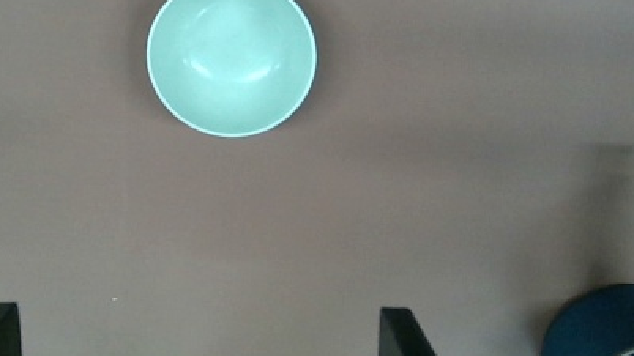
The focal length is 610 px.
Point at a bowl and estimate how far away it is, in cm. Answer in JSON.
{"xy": [232, 55], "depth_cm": 53.3}
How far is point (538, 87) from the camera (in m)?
0.543
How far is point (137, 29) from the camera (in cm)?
53.7
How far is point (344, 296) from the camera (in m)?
0.622
